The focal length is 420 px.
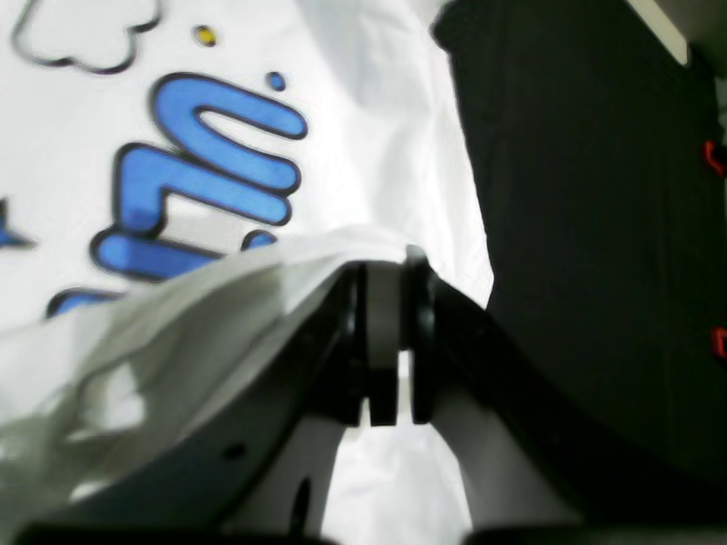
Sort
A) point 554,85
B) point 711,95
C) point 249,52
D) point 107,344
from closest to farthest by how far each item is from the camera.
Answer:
point 107,344 → point 249,52 → point 554,85 → point 711,95

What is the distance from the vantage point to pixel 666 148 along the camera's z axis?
1.578 ft

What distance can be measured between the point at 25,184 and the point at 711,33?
2.693 feet

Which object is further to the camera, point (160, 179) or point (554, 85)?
point (554, 85)

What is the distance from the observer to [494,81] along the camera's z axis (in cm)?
32.2

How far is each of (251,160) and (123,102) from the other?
5.4 cm

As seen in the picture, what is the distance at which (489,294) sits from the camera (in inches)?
10.79

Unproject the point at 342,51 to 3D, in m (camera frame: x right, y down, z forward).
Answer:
(-0.011, -0.128, 0.242)

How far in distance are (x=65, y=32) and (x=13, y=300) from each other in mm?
107

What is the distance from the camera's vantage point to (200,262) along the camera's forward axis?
17.6 cm

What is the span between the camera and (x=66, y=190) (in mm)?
163

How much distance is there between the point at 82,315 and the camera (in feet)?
0.509

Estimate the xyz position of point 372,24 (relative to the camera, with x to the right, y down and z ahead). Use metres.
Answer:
(0.006, -0.145, 0.243)

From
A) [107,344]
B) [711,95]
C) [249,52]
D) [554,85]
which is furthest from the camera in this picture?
[711,95]

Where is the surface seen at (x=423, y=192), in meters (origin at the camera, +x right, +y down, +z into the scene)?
(0.038, -0.050, 0.255)

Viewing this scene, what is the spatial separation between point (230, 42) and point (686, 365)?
48.9 cm

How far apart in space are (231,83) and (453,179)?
142mm

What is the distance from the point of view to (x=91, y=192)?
0.547 feet

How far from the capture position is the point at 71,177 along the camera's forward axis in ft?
0.540

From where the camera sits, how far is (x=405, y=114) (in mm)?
255

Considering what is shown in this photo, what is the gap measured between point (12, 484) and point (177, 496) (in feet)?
0.388

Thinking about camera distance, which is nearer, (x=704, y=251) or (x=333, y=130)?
(x=333, y=130)

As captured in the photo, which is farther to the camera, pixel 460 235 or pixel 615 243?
pixel 615 243
